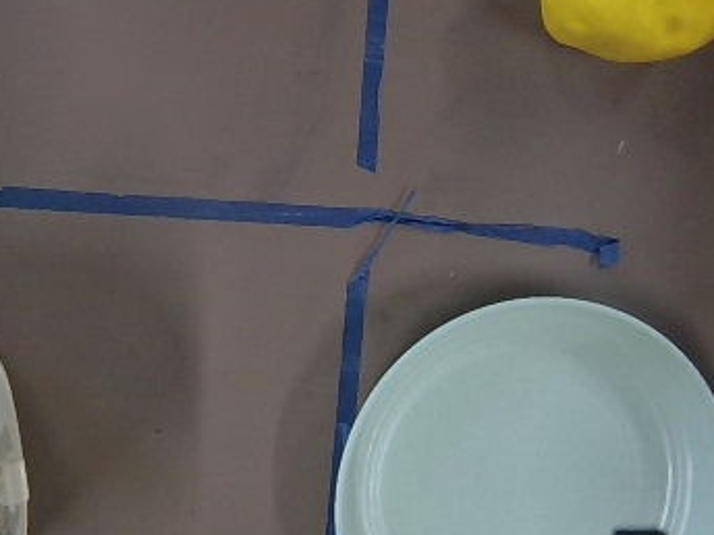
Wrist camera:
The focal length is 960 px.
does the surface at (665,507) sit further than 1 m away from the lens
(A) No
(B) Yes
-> A
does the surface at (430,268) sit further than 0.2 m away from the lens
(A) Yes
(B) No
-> A
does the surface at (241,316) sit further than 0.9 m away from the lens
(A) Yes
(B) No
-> B
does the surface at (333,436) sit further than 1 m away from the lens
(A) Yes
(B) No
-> B
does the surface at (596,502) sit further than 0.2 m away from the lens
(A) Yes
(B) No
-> A
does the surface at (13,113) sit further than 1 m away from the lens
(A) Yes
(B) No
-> B
